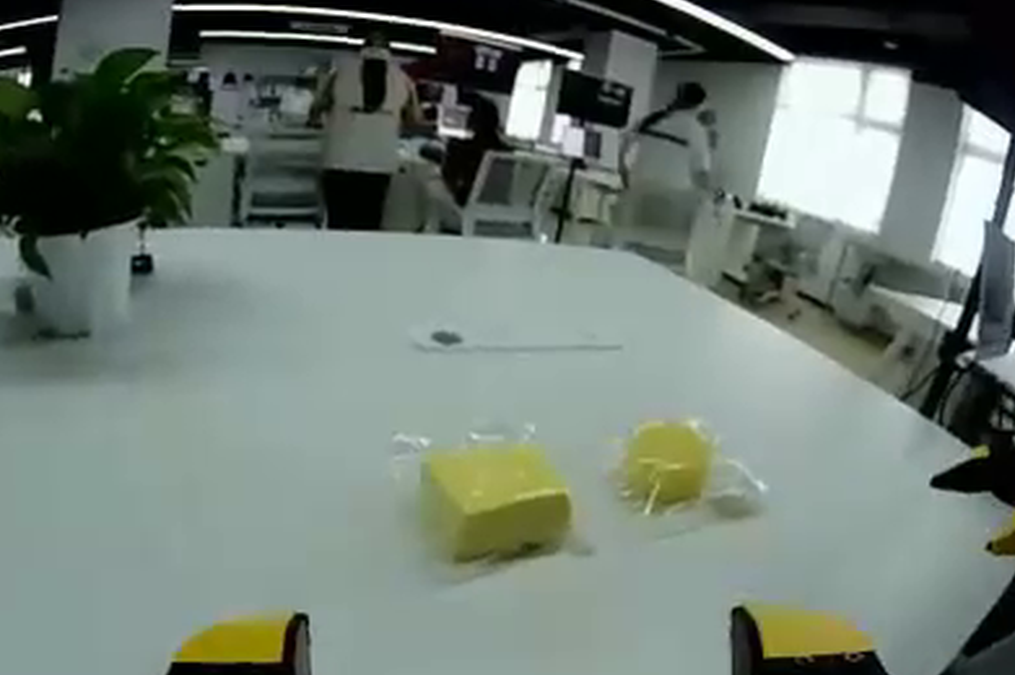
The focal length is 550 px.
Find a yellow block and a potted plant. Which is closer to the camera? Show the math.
Yellow block: at (494, 502), depth ≈ 34.6 cm
Potted plant: at (79, 159), depth ≈ 40.2 cm
Comparison: 34.6 < 40.2
Answer: yellow block
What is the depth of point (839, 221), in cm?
466.6
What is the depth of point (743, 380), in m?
0.735
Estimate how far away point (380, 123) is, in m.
2.614
